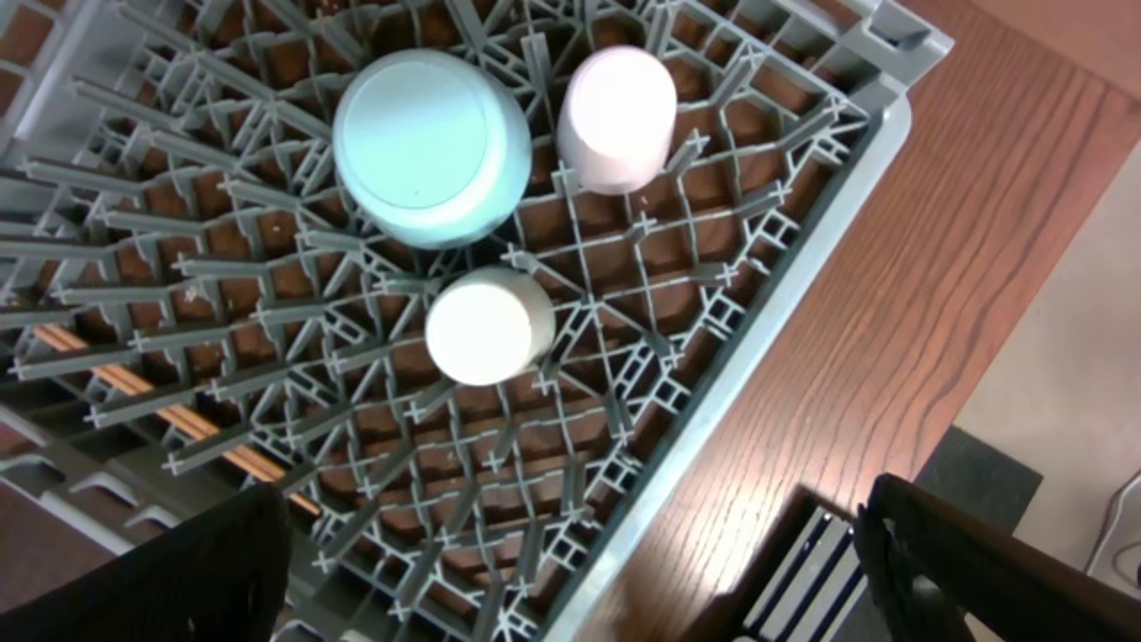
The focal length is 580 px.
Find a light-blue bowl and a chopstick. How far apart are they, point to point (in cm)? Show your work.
Light-blue bowl: at (430, 125), depth ≈ 31.8 cm
Chopstick: at (197, 427), depth ≈ 41.3 cm
Gap across the image ≈ 26.5 cm
Depth gap = 41.3 - 31.8 = 9.5 cm
Straight-line distance = √(gap across the image² + depth gap²) = √(26.5² + 9.5²) = 28.2 cm
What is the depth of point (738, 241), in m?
0.404
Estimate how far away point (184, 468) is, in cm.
39.2
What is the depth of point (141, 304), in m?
0.424
